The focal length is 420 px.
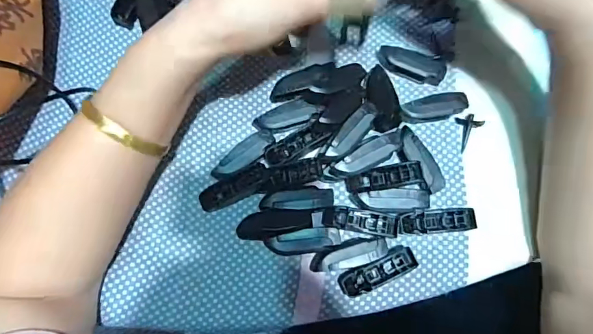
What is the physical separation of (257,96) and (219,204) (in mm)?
94

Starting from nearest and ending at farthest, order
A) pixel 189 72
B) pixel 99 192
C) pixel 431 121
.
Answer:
pixel 189 72
pixel 99 192
pixel 431 121

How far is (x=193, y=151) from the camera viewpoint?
339 mm

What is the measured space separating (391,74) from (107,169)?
23.1 centimetres

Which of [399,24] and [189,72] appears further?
[399,24]

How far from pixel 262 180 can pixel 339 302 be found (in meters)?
0.108

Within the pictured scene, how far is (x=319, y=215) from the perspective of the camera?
0.318 metres

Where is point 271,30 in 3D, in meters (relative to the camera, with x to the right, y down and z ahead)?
(-0.014, -0.074, 0.229)

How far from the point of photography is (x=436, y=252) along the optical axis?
1.062ft

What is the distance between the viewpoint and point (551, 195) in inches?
12.00

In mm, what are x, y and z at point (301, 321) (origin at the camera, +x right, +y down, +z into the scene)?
(3, 113, 314)

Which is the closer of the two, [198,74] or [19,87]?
[198,74]

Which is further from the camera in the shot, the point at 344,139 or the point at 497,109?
the point at 497,109

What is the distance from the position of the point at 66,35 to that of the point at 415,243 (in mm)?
339

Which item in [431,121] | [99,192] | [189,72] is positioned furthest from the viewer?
[431,121]

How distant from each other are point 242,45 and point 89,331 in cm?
21.5

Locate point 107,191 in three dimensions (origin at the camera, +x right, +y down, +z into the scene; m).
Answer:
(-0.120, 0.015, 0.267)

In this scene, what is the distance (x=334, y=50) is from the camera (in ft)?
1.175

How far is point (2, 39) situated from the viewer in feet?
0.920

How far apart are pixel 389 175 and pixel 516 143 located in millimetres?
109

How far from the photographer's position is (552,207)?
30.5 cm

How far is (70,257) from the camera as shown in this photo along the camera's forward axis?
10.62 inches

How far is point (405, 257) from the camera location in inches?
12.35
